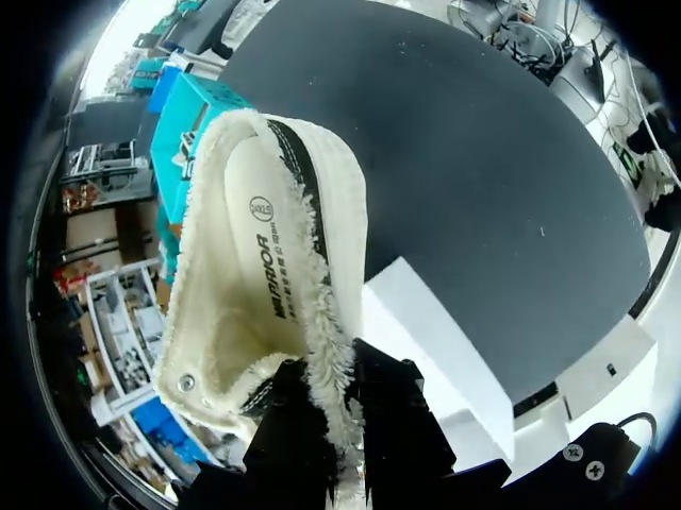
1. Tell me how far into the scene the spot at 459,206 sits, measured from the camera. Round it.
0.28m
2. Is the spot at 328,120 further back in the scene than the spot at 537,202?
yes
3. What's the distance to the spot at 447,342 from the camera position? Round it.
0.25m
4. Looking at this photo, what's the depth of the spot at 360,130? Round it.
0.32m
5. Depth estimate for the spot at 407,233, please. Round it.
0.33m
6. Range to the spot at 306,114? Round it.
0.35m
